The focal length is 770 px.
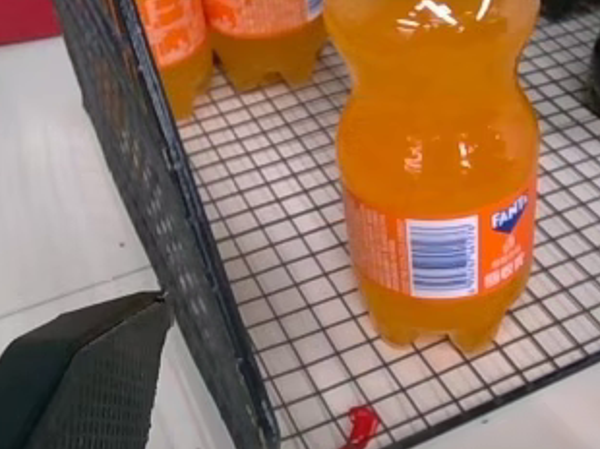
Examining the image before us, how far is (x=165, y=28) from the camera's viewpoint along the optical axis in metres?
0.36

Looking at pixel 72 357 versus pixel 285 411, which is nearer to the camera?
pixel 72 357

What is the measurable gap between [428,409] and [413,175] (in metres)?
0.08

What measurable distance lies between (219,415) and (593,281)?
146 mm

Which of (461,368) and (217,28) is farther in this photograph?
(217,28)

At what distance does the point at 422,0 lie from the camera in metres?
0.20

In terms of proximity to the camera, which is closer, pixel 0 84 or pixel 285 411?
pixel 285 411

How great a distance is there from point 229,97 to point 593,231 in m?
0.19

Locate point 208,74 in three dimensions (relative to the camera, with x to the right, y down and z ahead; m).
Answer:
(-0.045, -0.074, 0.385)

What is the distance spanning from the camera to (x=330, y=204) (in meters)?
0.33

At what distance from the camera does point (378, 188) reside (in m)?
0.23

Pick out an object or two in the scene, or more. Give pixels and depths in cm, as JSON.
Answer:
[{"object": "bottle", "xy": [434, 115], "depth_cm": 21.6}, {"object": "small red scrap", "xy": [360, 426], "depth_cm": 24.4}]

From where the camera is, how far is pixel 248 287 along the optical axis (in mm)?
298

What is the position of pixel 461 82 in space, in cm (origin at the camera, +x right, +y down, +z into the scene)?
(4.4, -3.9, 20.7)

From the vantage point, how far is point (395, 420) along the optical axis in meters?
0.24

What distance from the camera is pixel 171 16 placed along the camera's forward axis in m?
0.35

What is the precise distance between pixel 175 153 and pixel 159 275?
0.12 meters

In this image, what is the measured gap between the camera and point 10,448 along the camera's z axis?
6.4 cm
